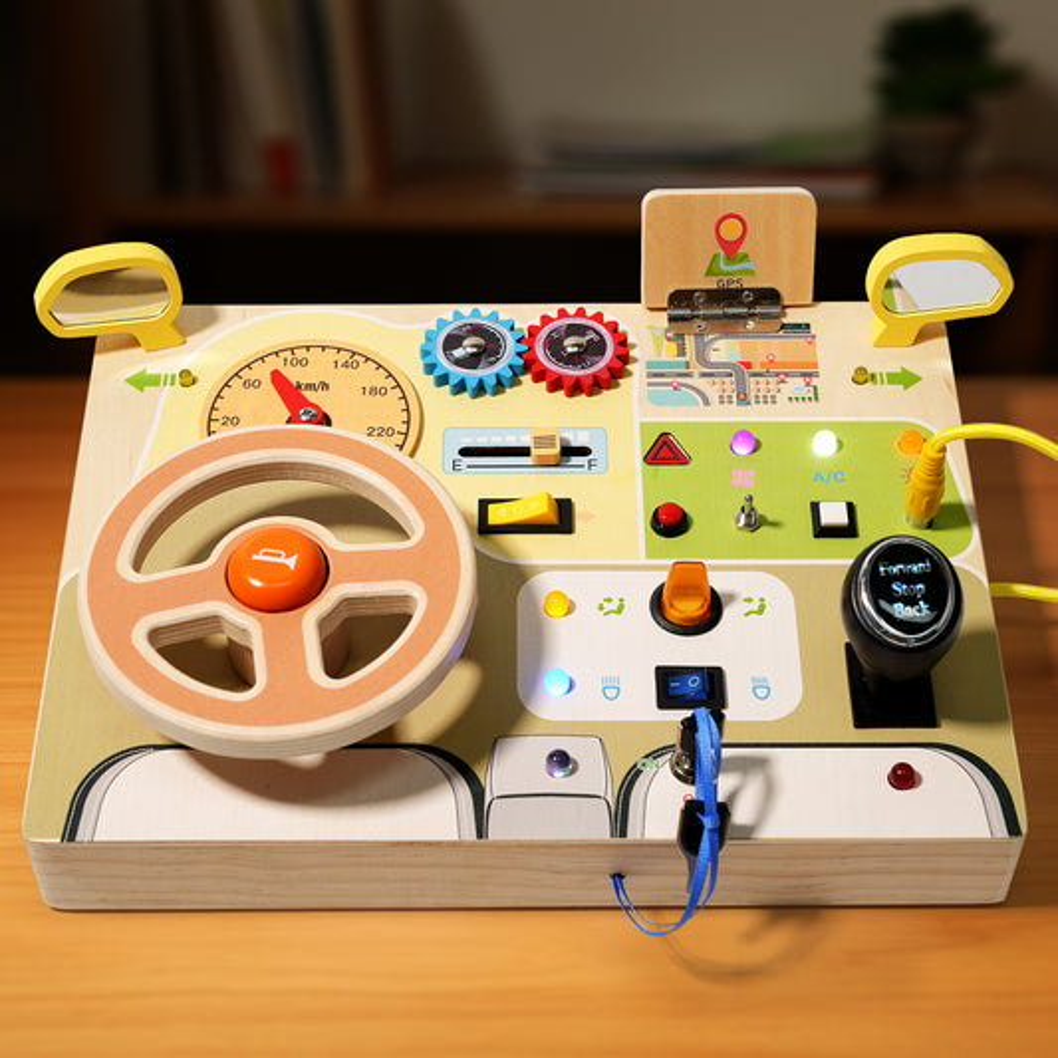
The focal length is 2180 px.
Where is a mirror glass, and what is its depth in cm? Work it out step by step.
Pixel: (112, 296)
Edge pixels: (50, 308), (167, 288)
Size in the image = sqrt((167 - 50)**2 + (308 - 288)**2) = 119 px
True size ~ 5.3 cm
Distance from the camera = focal length * true size / size in the image = 2180 * 5.3 / 119 = 97.1 cm
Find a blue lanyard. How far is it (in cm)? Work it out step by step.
Pixel: (707, 840)
Edge pixels: (663, 935), (715, 721)
Size in the image = sqrt((715 - 663)**2 + (935 - 721)**2) = 220 px
True size ~ 8.3 cm
Distance from the camera = focal length * true size / size in the image = 2180 * 8.3 / 220 = 82.2 cm
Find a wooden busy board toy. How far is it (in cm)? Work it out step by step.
Pixel: (525, 604)
Edge pixels: (56, 636), (985, 572)
Size in the image = sqrt((985 - 56)**2 + (636 - 572)**2) = 931 px
True size ~ 37.2 cm
Distance from the camera = focal length * true size / size in the image = 2180 * 37.2 / 931 = 87.1 cm
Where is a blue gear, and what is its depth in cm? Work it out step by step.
Pixel: (491, 352)
Edge pixels: (419, 352), (527, 348)
Size in the image = sqrt((527 - 419)**2 + (352 - 348)**2) = 108 px
True size ~ 4.7 cm
Distance from the camera = focal length * true size / size in the image = 2180 * 4.7 / 108 = 94.9 cm
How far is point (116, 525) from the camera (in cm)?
85.4
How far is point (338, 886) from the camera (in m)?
0.85
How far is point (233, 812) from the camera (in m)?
0.84
